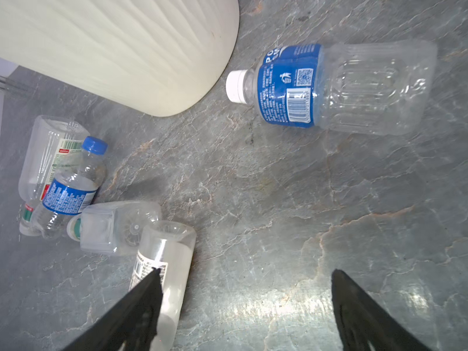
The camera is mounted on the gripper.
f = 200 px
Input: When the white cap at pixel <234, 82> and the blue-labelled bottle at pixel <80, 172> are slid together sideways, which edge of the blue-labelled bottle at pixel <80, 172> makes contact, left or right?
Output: right
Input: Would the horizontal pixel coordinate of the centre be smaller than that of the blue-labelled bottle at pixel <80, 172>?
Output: no
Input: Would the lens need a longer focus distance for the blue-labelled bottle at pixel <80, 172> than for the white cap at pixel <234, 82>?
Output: yes
